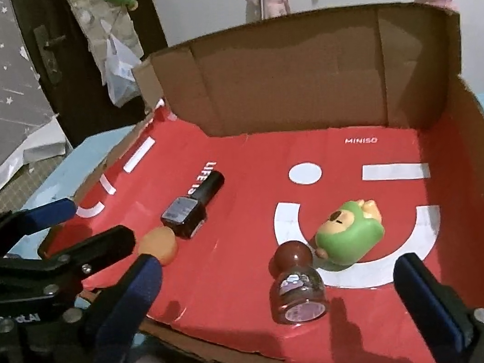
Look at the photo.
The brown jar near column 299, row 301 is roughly 2.9 centimetres across.
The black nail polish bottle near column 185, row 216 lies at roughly 23.5 centimetres from the camera.
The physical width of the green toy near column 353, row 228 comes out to 4.8 centimetres.
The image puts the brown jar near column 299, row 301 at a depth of 14.7 centimetres.
